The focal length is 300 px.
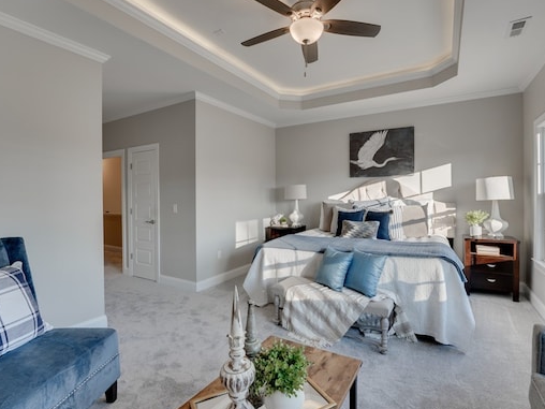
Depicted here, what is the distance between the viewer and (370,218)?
3949 mm

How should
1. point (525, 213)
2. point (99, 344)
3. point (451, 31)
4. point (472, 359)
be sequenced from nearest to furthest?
point (99, 344)
point (472, 359)
point (451, 31)
point (525, 213)

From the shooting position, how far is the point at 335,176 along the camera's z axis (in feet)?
16.9

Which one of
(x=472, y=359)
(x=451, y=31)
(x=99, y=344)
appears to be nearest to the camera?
(x=99, y=344)

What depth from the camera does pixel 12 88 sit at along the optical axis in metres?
2.37

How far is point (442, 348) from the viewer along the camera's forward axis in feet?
8.08

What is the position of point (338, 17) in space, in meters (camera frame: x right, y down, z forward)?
(0.62, -1.75, 2.73)

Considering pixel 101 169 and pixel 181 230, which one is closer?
pixel 101 169

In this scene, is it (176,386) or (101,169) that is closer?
(176,386)

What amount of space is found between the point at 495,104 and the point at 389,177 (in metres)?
1.65

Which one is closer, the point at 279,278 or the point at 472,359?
the point at 472,359

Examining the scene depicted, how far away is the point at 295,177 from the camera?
555 centimetres

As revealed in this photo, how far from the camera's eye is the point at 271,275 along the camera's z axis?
3323 mm

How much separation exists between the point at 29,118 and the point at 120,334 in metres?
2.04

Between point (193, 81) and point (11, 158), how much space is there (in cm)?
197

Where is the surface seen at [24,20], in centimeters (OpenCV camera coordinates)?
(-197, -146, 236)

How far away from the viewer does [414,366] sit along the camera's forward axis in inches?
87.2

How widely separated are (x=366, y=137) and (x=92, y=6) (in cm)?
391

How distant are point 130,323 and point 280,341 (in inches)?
92.0

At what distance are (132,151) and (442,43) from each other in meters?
4.48

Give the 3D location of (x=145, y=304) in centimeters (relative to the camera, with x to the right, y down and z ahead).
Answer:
(-151, 119, 360)

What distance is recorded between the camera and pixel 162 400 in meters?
1.92

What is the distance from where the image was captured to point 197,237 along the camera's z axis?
4.08m
